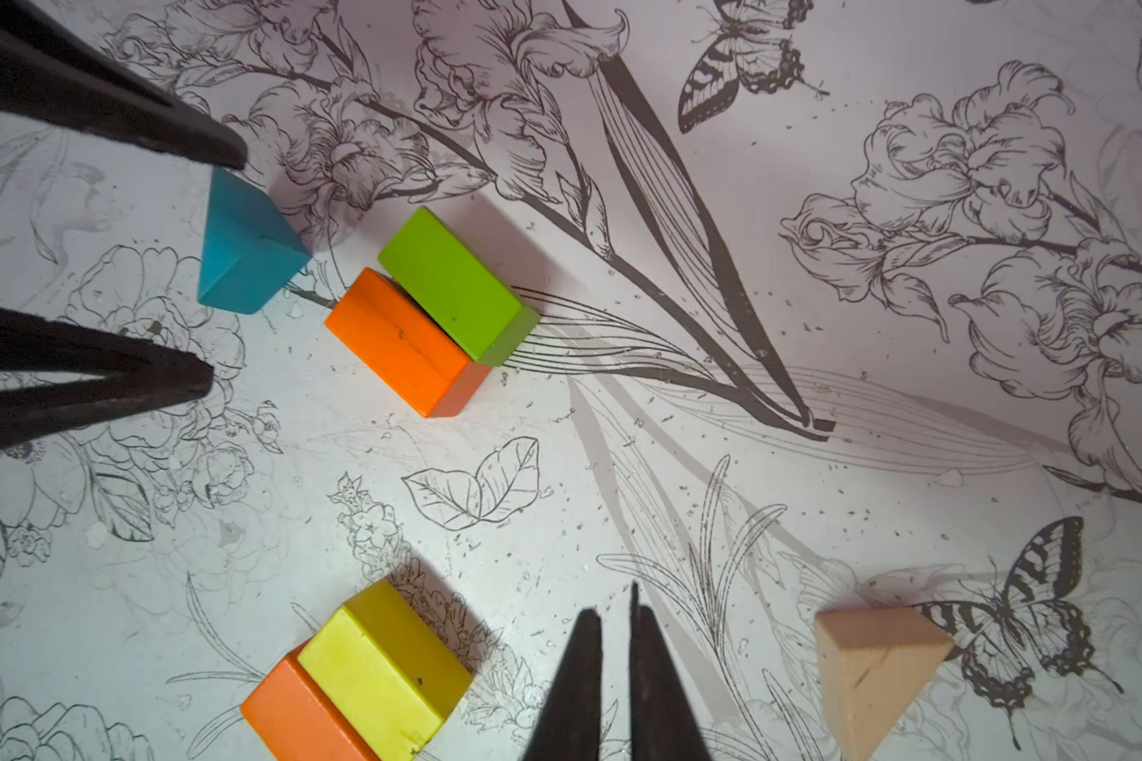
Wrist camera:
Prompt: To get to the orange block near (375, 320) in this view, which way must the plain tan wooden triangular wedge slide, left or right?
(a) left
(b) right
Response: a

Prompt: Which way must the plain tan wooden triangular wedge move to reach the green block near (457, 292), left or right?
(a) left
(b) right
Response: a

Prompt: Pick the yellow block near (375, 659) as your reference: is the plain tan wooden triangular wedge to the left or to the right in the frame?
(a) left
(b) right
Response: b

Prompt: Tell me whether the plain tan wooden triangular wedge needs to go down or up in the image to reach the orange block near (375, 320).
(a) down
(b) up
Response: b

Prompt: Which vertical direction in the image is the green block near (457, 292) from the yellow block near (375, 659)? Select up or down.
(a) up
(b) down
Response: a

